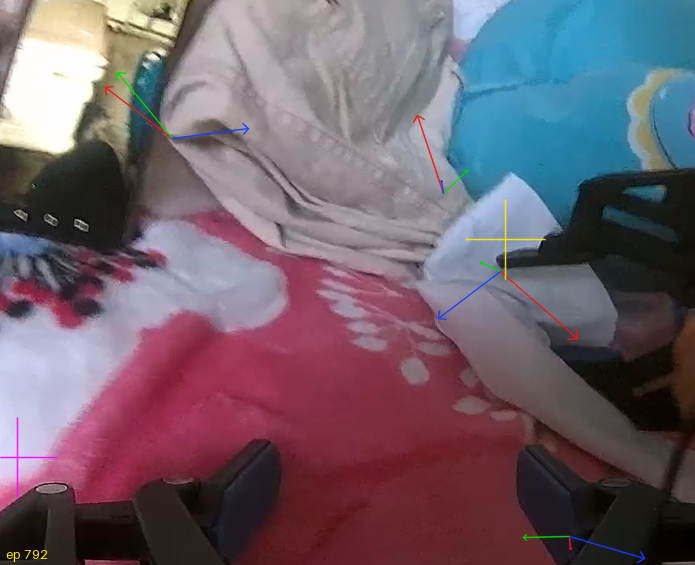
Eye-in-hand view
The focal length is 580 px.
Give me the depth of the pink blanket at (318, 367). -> It's 21.6 cm away.
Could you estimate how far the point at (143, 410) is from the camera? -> That's 15.8 cm.
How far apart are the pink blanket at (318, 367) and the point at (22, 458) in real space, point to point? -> About 11.4 cm apart.
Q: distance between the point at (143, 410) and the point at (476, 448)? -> ~12.5 cm
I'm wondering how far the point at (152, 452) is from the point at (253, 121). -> Somewhere around 15.5 cm.
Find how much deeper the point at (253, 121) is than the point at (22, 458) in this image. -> 11.3 cm farther.
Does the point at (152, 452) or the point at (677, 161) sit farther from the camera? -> The point at (677, 161) is further away.
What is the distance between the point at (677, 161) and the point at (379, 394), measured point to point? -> Around 20.6 cm, point to point.
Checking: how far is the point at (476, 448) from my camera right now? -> Roughly 21.3 cm.
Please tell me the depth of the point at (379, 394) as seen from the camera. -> Depth: 21.9 cm.
